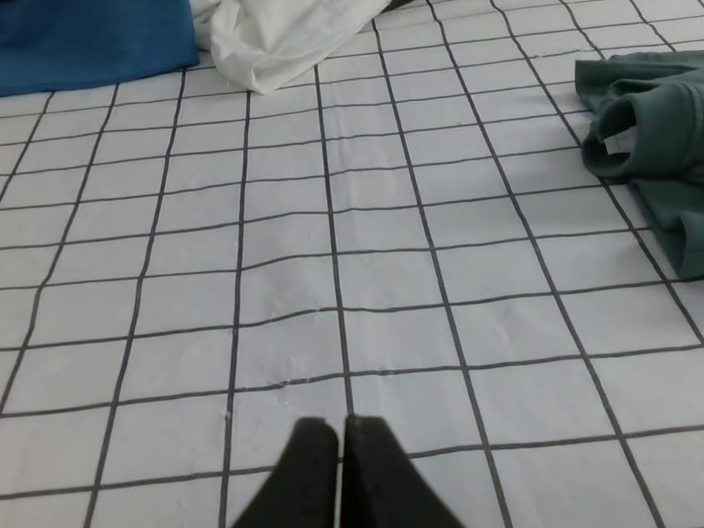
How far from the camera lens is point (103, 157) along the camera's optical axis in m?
0.467

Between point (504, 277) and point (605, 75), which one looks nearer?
point (504, 277)

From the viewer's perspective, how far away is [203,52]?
576mm

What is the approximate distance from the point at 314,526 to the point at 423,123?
1.338 feet

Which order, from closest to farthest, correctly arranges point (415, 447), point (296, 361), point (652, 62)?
point (415, 447)
point (296, 361)
point (652, 62)

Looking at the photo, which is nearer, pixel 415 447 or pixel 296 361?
pixel 415 447

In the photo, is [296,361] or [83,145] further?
[83,145]

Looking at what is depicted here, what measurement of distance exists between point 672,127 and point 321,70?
26.3cm

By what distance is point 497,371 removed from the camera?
0.302 meters

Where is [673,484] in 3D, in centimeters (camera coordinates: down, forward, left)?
(7.4, 25.7, -10.8)

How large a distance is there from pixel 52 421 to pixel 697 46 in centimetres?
46.7

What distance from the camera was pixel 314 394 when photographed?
0.300 metres

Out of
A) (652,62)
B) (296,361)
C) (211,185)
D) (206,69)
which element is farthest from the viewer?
(206,69)

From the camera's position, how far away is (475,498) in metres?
0.257

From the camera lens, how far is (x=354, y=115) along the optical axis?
0.484 m

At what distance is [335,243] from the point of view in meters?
0.378

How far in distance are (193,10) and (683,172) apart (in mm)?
370

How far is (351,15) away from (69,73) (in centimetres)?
21.3

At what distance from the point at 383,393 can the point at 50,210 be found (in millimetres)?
238

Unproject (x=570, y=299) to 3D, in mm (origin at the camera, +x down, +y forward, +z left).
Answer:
(16, 332, -95)

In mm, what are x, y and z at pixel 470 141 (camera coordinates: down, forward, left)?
(-72, 447, -70)

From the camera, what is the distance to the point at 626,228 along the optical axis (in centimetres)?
37.0

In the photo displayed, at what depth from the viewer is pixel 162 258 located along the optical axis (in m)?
0.379
